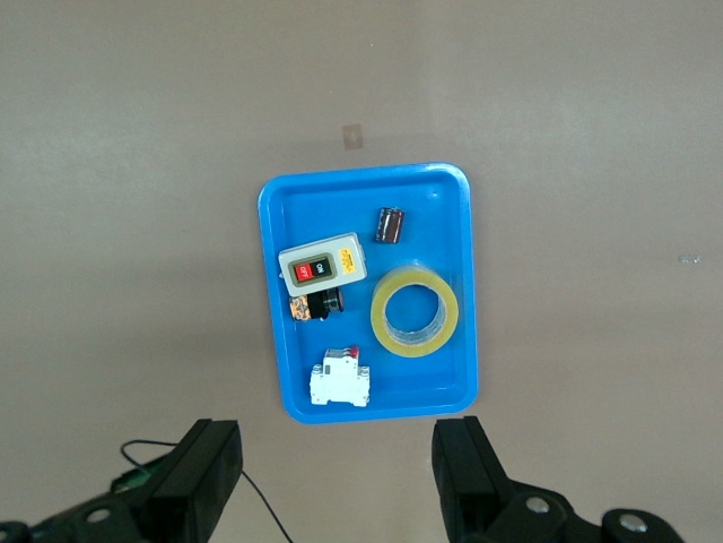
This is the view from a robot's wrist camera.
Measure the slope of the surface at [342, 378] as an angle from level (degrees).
3 deg.

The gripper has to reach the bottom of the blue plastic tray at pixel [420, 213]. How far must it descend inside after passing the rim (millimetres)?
29 mm.

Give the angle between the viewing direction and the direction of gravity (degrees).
10 deg.

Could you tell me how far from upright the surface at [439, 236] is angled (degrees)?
89 deg.

